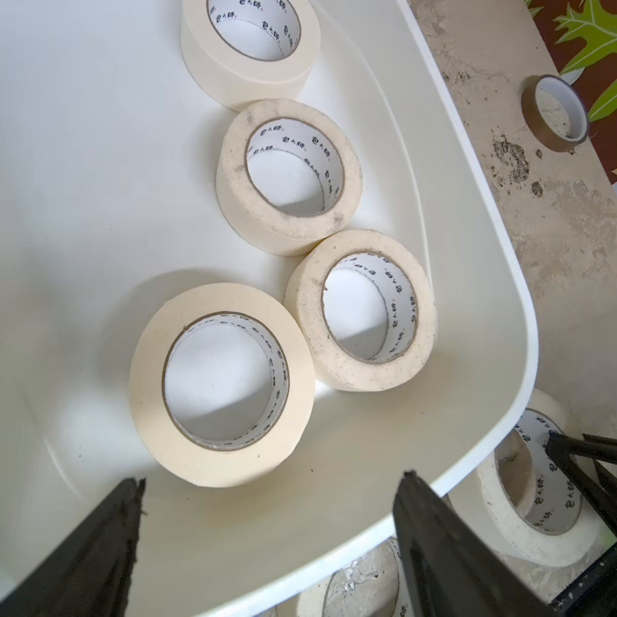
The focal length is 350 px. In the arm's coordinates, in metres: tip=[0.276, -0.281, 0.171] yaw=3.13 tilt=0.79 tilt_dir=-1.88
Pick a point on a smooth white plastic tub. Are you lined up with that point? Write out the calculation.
Smooth white plastic tub: at (34, 127)
Going straight down, the gripper lands at: (218, 450)
Error right in the picture ≈ -0.138 m
Error up in the picture ≈ 0.205 m
Picture right, in the arm's axes = (cos(yaw), sin(yaw)) = (cos(3.13), sin(3.13)) = (-1.000, 0.012)
Picture up, in the arm's axes = (-sin(yaw), cos(yaw)) = (-0.012, -1.000)
Move = error right × picture right + error up × picture up = -0.138 × (-1.000, 0.012) + 0.205 × (-0.012, -1.000) = (0.136, -0.207) m
Goal = tip + move = (0.276, -0.281) + (0.136, -0.207) = (0.412, -0.488) m
Length of the move = √(0.136² + (-0.207)²) = 0.248 m
Lined up (within 0.02 m)? 0.248 ≥ 0.02, so no
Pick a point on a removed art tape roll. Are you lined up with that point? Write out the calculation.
Removed art tape roll: at (285, 125)
Going straight down, the gripper lands at: (218, 450)
Error right in the picture ≈ 0.043 m
Error up in the picture ≈ 0.228 m
Picture right, in the arm's axes = (cos(yaw), sin(yaw)) = (cos(3.13), sin(3.13)) = (-1.000, 0.012)
Picture up, in the arm's axes = (-sin(yaw), cos(yaw)) = (-0.012, -1.000)
Move = error right × picture right + error up × picture up = 0.043 × (-1.000, 0.012) + 0.228 × (-0.012, -1.000) = (-0.046, -0.227) m
Goal = tip + move = (0.276, -0.281) + (-0.046, -0.227) = (0.230, -0.508) m
Length of the move = √((-0.046)² + (-0.227)²) = 0.232 m
Lined up (within 0.02 m)? 0.232 ≥ 0.02, so no
